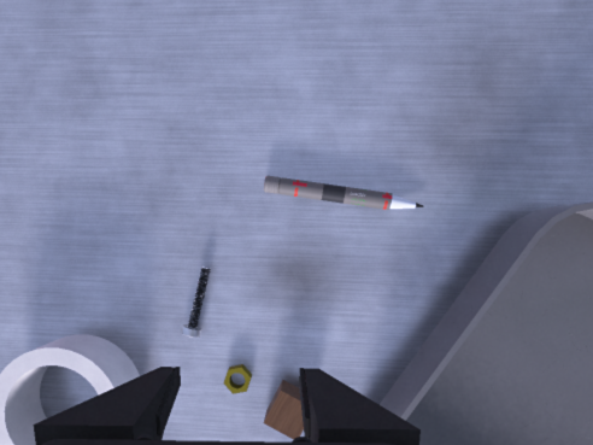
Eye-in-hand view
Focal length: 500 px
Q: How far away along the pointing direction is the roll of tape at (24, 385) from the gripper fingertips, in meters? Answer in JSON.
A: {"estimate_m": 0.20}
